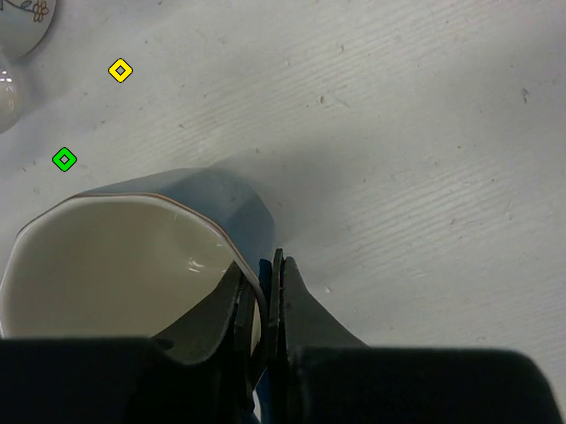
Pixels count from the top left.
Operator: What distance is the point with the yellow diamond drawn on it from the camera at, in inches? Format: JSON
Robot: {"answer_in": 8.7}
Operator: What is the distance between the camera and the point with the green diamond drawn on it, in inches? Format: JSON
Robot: {"answer_in": 9.2}
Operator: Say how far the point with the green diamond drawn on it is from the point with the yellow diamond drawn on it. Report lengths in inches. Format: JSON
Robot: {"answer_in": 2.4}
